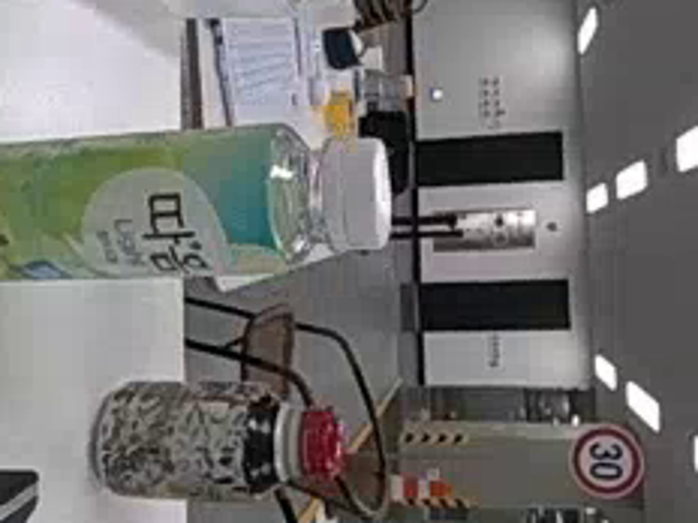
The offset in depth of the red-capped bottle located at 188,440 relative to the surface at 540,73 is -7.93 meters.
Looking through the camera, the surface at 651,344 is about 6.17 meters away.
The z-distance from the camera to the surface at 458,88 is 8.41 meters.
